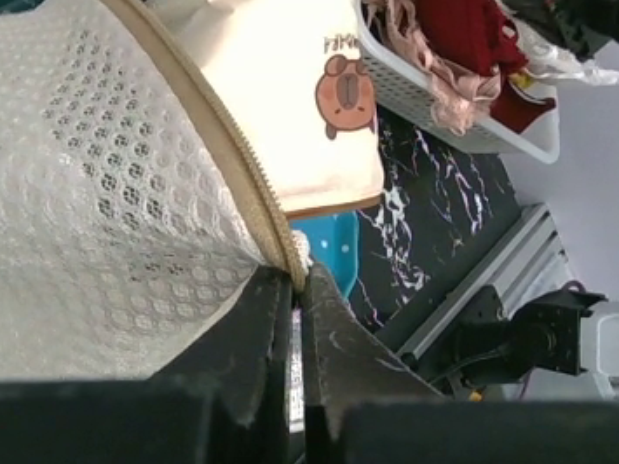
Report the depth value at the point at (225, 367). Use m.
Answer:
Approximately 0.088 metres.
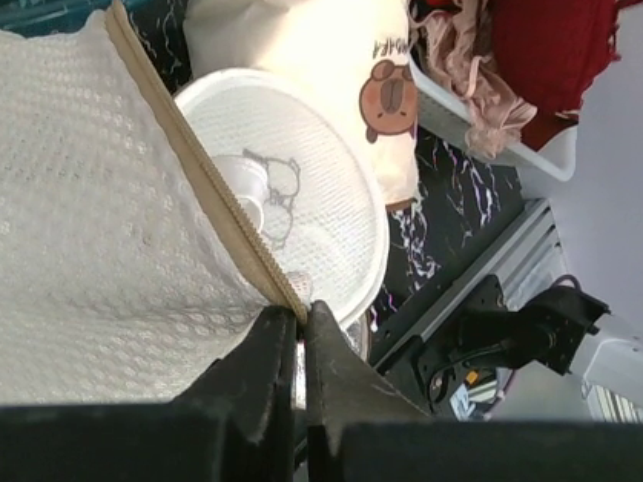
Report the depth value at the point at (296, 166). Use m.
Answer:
Approximately 0.356 metres.
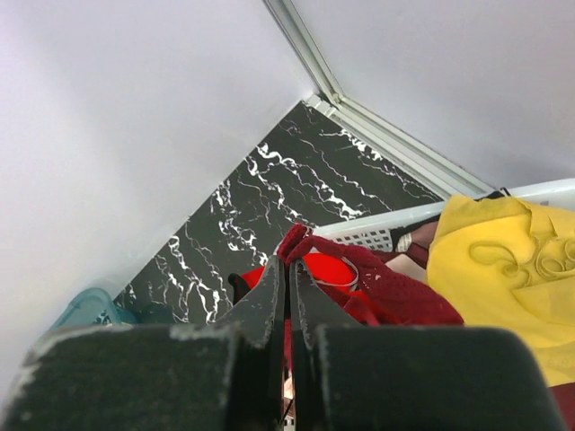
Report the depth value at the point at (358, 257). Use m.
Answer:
Approximately 0.162 metres.
